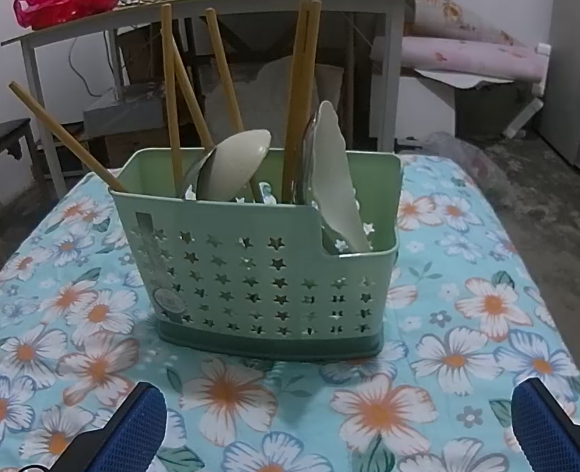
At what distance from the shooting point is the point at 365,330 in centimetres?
29.8

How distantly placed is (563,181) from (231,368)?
1799mm

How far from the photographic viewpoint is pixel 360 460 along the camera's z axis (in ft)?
0.763

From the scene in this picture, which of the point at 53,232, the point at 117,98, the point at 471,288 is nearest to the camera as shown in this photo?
the point at 471,288

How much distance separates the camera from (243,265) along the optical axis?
0.264 meters

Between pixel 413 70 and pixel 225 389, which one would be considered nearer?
pixel 225 389

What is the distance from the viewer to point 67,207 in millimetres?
530

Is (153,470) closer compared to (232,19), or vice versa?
(153,470)

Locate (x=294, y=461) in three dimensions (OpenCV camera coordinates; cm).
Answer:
(0.0, 13.5, 23.5)

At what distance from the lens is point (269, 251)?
253 millimetres

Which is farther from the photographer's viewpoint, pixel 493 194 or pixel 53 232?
pixel 493 194

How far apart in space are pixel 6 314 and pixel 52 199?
1515mm

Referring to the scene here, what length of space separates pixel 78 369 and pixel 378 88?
5.554ft

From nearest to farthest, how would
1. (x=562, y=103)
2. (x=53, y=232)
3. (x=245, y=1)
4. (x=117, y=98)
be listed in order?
(x=53, y=232), (x=245, y=1), (x=117, y=98), (x=562, y=103)

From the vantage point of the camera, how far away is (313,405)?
268 mm

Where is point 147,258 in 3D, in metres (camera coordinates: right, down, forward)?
(-0.096, 0.014, 0.280)

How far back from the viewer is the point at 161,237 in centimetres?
26.3

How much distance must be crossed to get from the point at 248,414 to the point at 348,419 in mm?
65

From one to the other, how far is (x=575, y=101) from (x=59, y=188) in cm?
214.1

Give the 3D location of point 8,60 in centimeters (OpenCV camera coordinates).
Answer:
(-126.8, -78.9, 149.4)

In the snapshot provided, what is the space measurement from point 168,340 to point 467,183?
1.332 feet

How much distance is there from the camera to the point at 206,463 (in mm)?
234

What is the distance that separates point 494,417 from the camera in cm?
24.5
